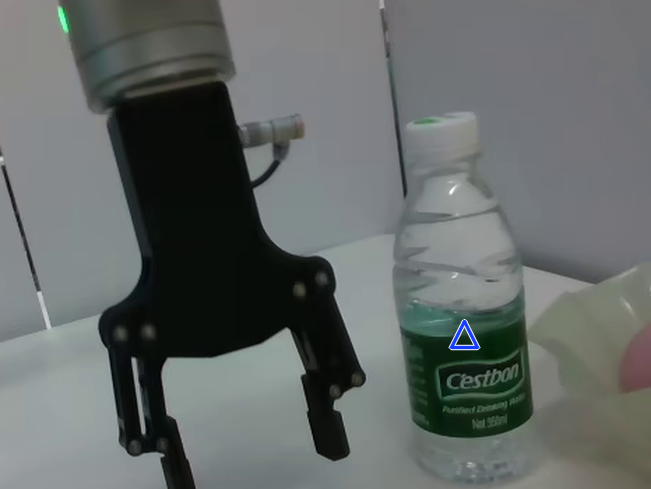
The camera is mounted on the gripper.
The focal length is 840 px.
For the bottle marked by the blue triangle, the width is 5.8cm.
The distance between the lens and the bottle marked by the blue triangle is 39.1cm.
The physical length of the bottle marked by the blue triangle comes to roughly 17.6cm.
